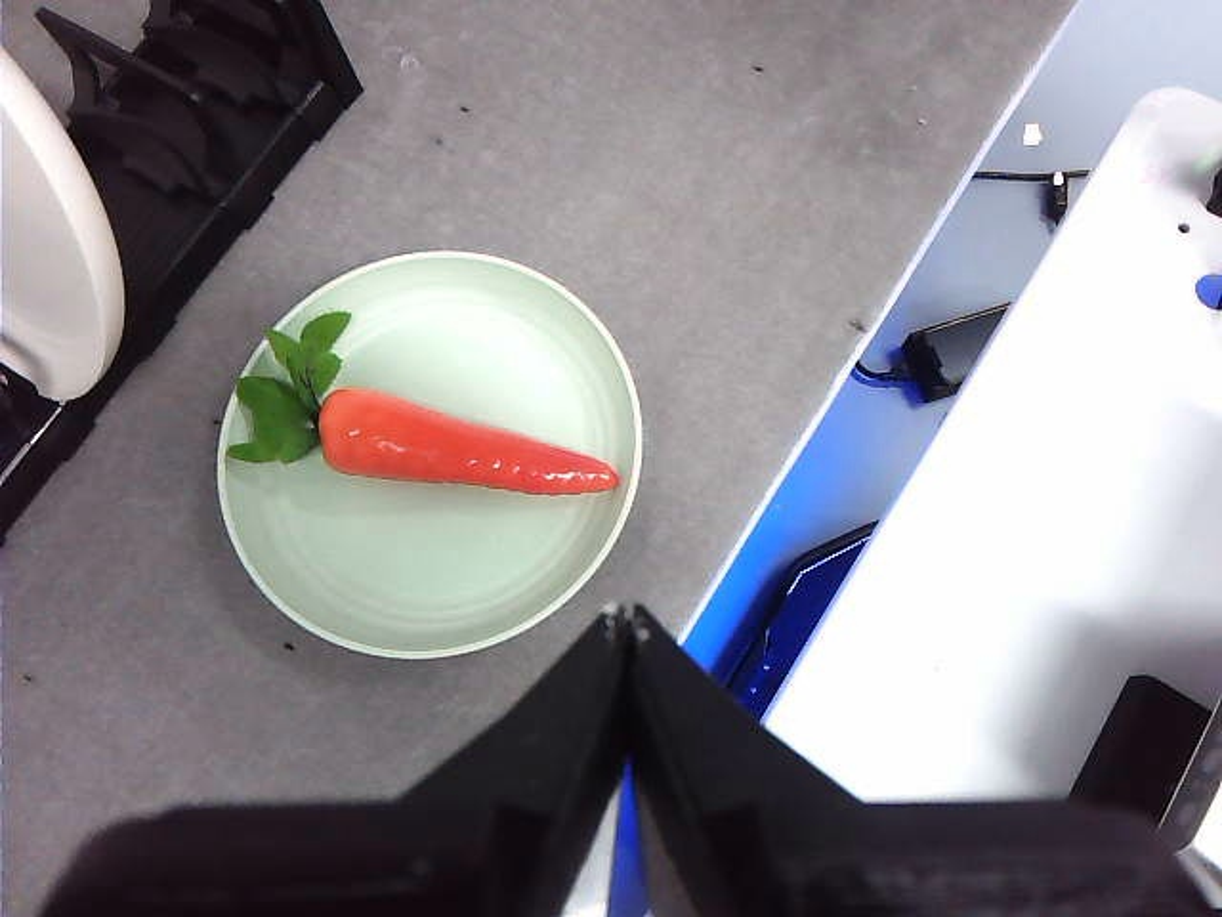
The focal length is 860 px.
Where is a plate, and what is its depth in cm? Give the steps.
Position in the image: (461, 554)
Opposite edges: (323, 638), (541, 274)
Size in pixels = sqrt((541 - 323)^2 + (638 - 274)^2) = 424 px
True size ≈ 19.6 cm
Distance from the camera = focal length * true size / size in pixels = 860 * 19.6 / 424 = 39.8 cm
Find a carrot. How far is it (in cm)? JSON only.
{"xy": [461, 440], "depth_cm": 40.0}
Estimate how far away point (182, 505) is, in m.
0.429
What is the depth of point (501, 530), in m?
0.413
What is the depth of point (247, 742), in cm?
39.6
